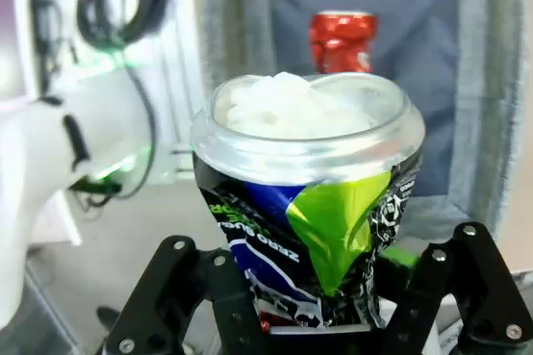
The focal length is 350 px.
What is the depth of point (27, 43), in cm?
43.6
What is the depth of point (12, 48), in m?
0.43
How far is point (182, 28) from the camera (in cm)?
44.8
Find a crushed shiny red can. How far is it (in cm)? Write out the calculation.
Position in the image: (342, 35)
Edges: (311, 41), (370, 41)
Apparent size = 370 - 311 = 59 px
Physical size ~ 4.4 cm
Distance = focal length * physical size / apparent size = 350 * 4.4 / 59 = 26.1 cm
